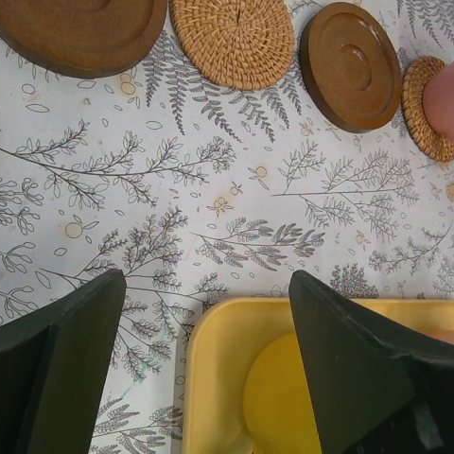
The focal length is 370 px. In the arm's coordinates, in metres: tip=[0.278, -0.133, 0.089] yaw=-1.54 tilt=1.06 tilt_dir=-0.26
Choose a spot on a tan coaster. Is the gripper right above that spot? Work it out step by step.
Tan coaster: at (238, 42)
Where the gripper would land: (146, 276)
Gap right in the picture ≈ 0.059 m
Gap up in the picture ≈ 0.164 m
Picture right, in the arm's axes = (cos(yaw), sin(yaw)) = (cos(-1.54), sin(-1.54)) = (0.031, -1.000)
Picture up, in the arm's axes = (-sin(yaw), cos(yaw)) = (1.000, 0.031)
Move = gap right · picture right + gap up · picture up = 0.059 · (0.031, -1.000) + 0.164 · (1.000, 0.031) = (0.166, -0.054) m
New position = tip + move = (0.278, -0.133) + (0.166, -0.054) = (0.444, -0.187) m
Distance to move = √(0.166² + (-0.054)²) = 0.175 m
Lined up (within 0.02 m)? 0.175 ≥ 0.02, so no
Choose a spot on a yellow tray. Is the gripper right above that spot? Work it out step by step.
Yellow tray: at (238, 326)
Where the gripper would land: (146, 276)
Gap right in the picture ≈ 0.062 m
Gap up in the picture ≈ -0.033 m
Picture right, in the arm's axes = (cos(yaw), sin(yaw)) = (cos(-1.54), sin(-1.54)) = (0.031, -1.000)
Picture up, in the arm's axes = (-sin(yaw), cos(yaw)) = (1.000, 0.031)
Move = gap right · picture right + gap up · picture up = 0.062 · (0.031, -1.000) + (-0.033) · (1.000, 0.031) = (-0.031, -0.063) m
New position = tip + move = (0.278, -0.133) + (-0.031, -0.063) = (0.247, -0.196) m
Distance to move = √((-0.031)² + (-0.063)²) = 0.070 m
Lined up (within 0.02 m)? 0.070 ≥ 0.02, so no
